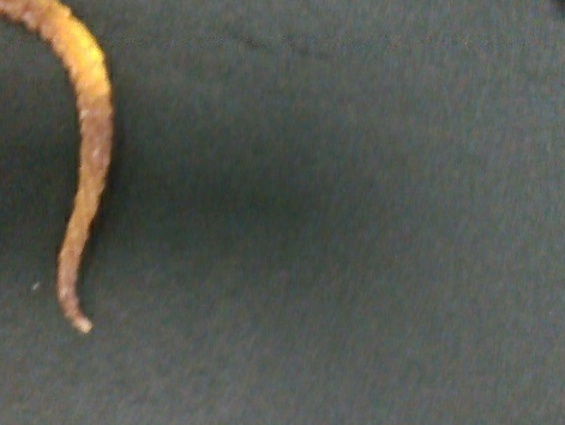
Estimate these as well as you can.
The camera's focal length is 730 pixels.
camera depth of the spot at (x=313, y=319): 19 centimetres
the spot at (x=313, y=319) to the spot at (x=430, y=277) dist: 3 centimetres
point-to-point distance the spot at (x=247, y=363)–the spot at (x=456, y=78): 9 centimetres
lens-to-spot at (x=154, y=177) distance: 19 centimetres
